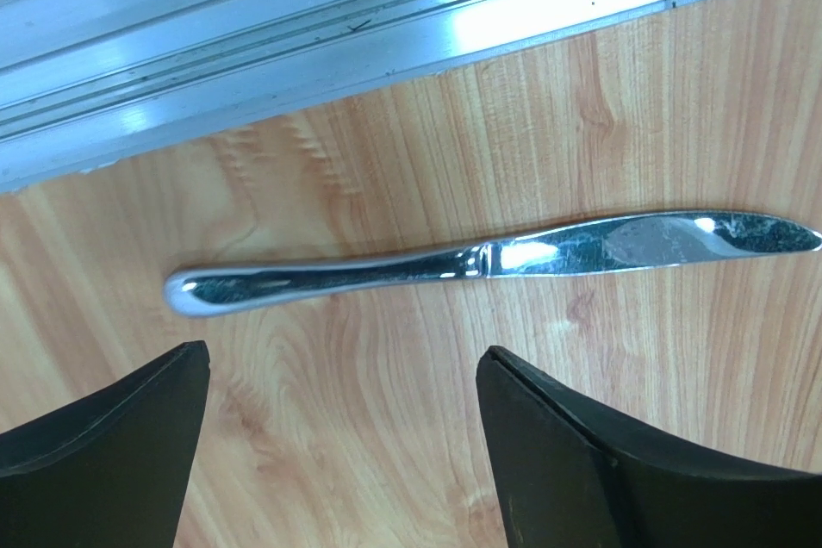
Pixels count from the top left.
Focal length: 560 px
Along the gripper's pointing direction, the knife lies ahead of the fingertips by 2.9cm.
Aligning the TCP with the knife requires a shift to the right.
